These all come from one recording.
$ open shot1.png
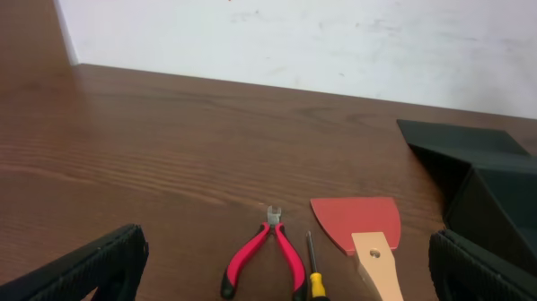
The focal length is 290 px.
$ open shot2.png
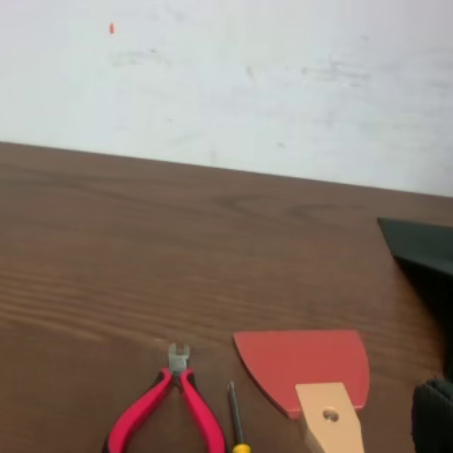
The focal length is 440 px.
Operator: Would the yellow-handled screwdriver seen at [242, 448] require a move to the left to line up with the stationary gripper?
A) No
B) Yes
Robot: B
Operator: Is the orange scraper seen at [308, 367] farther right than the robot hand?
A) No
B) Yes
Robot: B
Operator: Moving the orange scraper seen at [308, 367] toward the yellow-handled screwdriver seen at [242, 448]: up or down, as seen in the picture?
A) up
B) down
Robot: B
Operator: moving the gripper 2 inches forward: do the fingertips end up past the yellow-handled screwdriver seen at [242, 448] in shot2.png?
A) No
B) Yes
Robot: A
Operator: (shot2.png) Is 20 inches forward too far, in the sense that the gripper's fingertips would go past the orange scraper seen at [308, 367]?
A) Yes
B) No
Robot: A
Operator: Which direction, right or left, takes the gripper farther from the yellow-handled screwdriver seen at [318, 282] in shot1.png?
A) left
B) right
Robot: A
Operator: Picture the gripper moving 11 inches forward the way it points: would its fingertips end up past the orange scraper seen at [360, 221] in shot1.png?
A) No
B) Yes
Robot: B
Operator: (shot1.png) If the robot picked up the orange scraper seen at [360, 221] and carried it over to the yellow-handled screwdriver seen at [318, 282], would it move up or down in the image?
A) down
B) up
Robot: A
